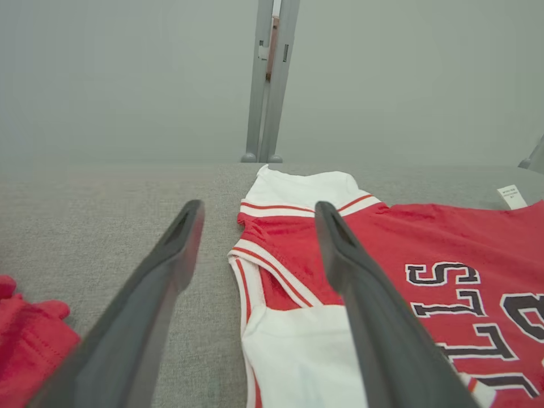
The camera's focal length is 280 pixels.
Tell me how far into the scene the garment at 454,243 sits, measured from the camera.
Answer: 28.2 cm
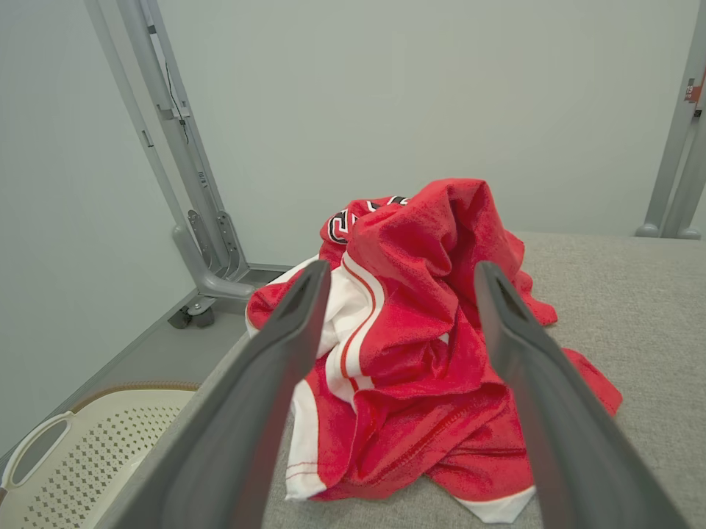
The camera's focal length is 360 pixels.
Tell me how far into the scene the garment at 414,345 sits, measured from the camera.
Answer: 22.6 cm
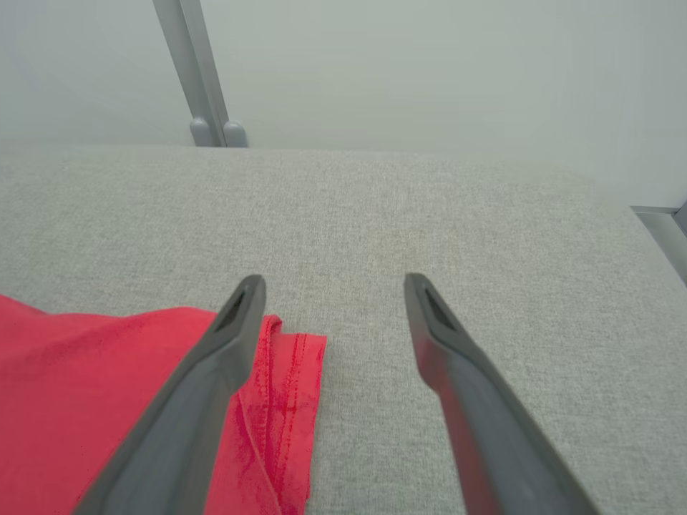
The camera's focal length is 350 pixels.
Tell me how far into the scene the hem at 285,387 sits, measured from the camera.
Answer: 18.6 cm
